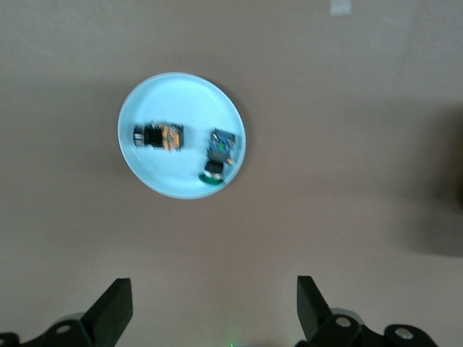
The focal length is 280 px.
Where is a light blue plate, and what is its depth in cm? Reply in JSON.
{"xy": [177, 97], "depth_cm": 39.5}
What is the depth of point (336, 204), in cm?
44.9
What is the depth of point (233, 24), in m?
0.358
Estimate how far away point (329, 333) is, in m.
0.098
